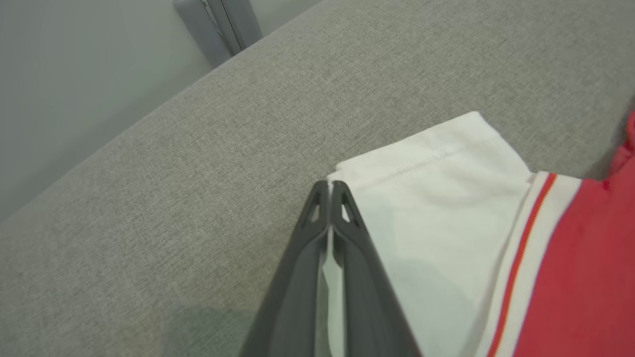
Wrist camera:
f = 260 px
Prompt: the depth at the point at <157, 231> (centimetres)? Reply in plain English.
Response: Its depth is about 14.2 centimeters.

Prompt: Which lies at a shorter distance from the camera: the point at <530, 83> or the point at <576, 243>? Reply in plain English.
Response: It's the point at <576, 243>.

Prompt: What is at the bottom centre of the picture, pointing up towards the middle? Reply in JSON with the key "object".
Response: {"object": "dark gripper fingers"}

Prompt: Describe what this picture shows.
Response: A dark two-fingered gripper is at the edge of a piece of white and red cloth lying on a grey textured surface.

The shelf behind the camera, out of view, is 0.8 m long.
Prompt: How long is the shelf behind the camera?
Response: 0.8 m

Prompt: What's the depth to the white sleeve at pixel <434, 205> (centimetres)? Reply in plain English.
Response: The depth is 13.5 centimeters.

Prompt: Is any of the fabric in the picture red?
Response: Yes, some is red.

